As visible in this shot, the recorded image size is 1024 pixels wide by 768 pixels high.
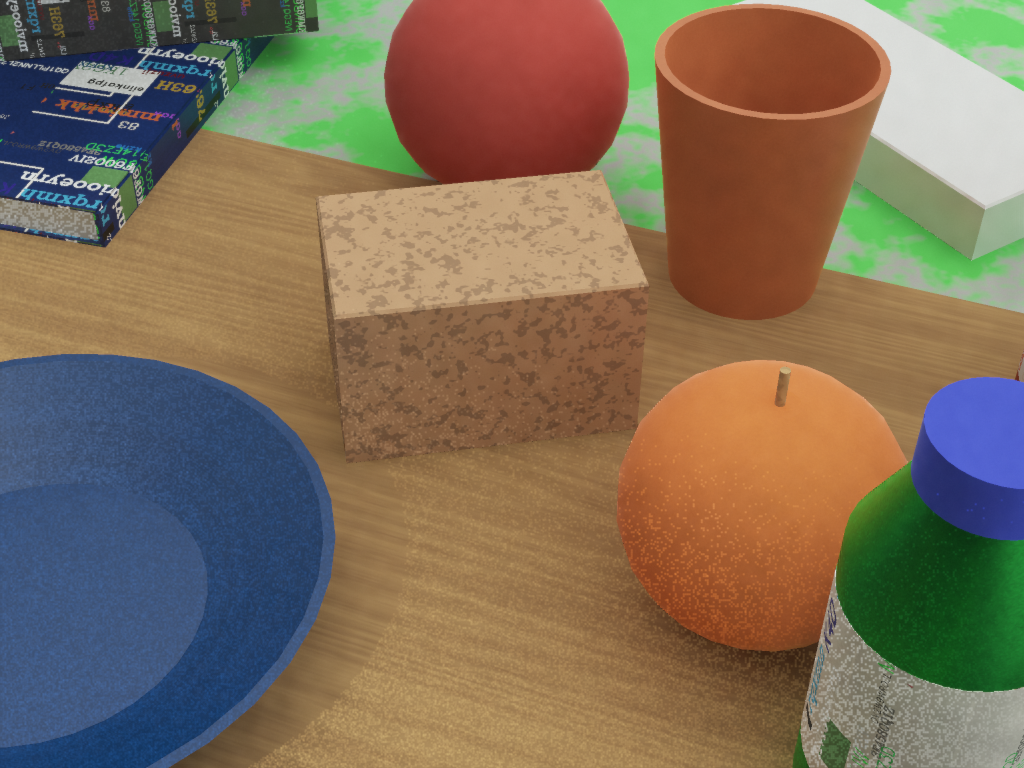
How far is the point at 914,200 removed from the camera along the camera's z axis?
513 mm

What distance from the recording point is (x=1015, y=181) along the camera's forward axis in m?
0.497

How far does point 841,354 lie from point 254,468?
185 mm

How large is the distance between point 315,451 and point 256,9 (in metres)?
0.222

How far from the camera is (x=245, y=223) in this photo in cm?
51.0

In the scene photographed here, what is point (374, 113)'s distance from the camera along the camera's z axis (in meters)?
0.568

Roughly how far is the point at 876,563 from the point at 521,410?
6.04 inches

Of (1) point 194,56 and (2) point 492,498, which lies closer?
(2) point 492,498

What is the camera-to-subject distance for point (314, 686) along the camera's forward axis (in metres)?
0.363

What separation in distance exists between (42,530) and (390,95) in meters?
0.187

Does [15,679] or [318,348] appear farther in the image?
[318,348]

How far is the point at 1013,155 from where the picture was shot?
509 millimetres

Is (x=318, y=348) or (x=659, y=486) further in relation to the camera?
(x=318, y=348)

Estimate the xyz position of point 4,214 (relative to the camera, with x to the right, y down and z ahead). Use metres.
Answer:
(-0.172, -0.057, 0.504)

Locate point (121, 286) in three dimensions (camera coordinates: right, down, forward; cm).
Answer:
(-12.7, -3.2, 48.3)

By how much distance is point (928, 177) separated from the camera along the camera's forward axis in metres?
0.503

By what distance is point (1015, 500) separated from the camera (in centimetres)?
26.2
